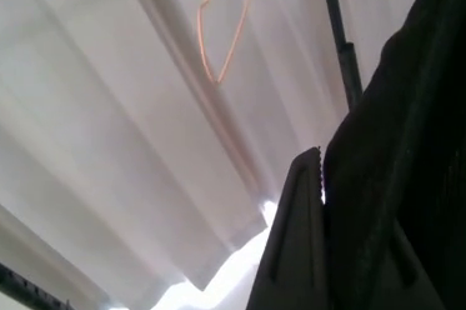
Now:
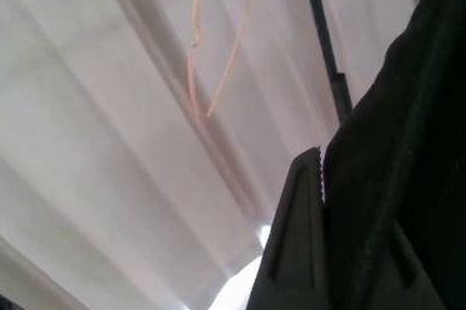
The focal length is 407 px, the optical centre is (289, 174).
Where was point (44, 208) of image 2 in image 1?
[44, 178]
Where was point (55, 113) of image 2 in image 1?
[54, 80]
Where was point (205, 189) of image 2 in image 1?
[208, 162]
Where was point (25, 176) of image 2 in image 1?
[25, 145]
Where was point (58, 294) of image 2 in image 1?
[60, 264]
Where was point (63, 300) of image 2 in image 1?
[65, 271]
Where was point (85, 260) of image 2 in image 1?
[87, 231]
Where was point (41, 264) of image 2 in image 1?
[43, 234]
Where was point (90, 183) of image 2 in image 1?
[91, 153]
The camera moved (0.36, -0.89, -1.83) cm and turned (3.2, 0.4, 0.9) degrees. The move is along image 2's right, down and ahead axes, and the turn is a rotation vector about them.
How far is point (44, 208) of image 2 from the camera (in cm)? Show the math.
In image 1: (44, 178)
Lens distortion: small
With the camera's turn undone = (44, 178) rotated by (-3.2, -0.4, -0.9) degrees = (40, 205)
Shift in x = 40 - 44 = -4 px, too small to triangulate
Estimated depth ≈ 93.0 cm
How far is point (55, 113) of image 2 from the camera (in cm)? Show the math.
In image 1: (54, 80)
Lens distortion: small
With the camera's turn undone = (54, 80) rotated by (-3.2, -0.4, -0.9) degrees = (52, 107)
Shift in y = 107 - 113 = -6 px, too small to triangulate
Estimated depth ≈ 84.5 cm
